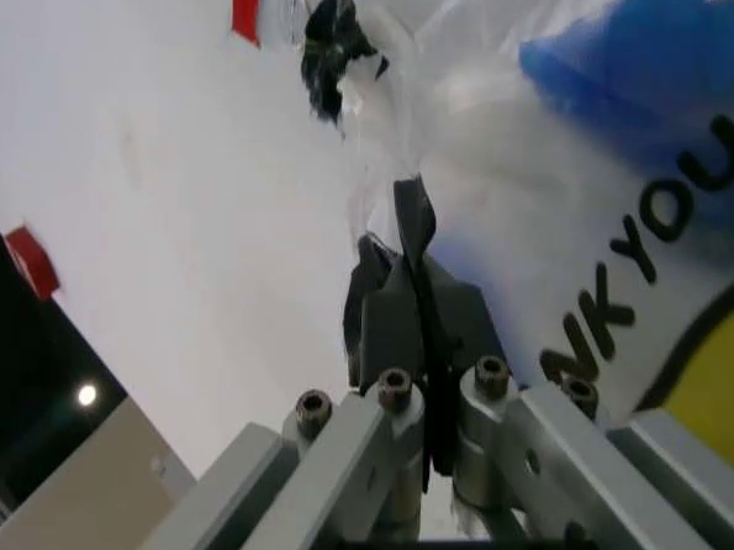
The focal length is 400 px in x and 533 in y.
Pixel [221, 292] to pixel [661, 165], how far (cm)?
Roughly 39.6 centimetres.
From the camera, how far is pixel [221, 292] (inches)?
Roughly 17.1 inches.
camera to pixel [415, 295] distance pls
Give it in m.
Roughly 0.117 metres.
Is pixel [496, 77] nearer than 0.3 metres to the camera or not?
Yes.
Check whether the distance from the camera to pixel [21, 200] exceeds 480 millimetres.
Yes.
